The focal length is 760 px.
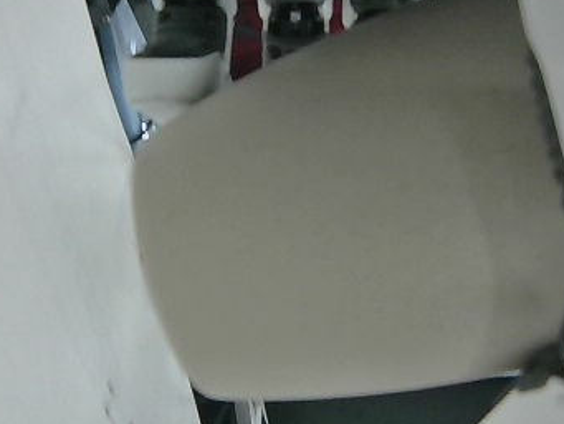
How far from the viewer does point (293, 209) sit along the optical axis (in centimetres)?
11.4

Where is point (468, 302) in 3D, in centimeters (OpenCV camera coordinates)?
(2.7, 1.3, 11.1)

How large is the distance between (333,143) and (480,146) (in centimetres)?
2.1

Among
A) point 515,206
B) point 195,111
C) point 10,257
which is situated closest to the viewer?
point 515,206

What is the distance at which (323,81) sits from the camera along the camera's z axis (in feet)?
0.38

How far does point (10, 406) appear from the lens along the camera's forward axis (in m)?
0.32

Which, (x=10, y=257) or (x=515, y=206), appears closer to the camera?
(x=515, y=206)

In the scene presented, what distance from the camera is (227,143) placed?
121mm

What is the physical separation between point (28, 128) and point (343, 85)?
10.43 inches

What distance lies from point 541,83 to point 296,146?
36 millimetres

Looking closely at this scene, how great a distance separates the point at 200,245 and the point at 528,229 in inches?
1.94

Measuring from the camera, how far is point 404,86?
111 mm

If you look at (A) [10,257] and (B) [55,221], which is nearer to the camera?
(A) [10,257]

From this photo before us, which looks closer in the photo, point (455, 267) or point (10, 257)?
point (455, 267)

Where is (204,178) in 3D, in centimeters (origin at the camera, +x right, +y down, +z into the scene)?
(-1.2, -0.5, 12.1)

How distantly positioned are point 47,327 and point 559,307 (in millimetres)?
288

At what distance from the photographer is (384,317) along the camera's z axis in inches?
4.50

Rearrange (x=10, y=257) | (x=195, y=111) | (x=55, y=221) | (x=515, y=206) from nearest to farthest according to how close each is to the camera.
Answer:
(x=515, y=206) → (x=195, y=111) → (x=10, y=257) → (x=55, y=221)

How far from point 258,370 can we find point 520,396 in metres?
0.04

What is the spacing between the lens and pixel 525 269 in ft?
0.35

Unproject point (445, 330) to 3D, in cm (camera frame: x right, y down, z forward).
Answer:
(2.4, 1.7, 11.4)

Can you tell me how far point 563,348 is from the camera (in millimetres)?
100

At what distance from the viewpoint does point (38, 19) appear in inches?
14.42
